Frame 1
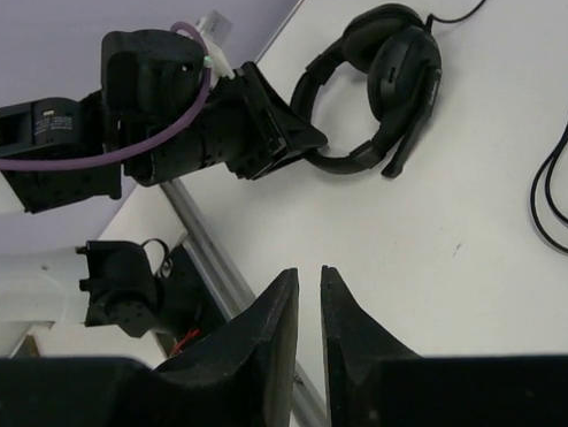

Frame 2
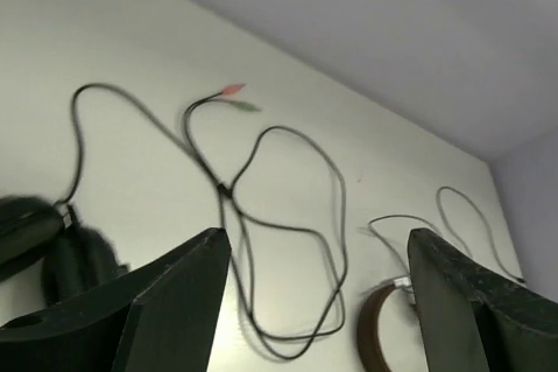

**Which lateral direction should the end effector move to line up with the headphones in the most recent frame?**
Left

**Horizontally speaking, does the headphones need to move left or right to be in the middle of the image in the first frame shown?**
Left

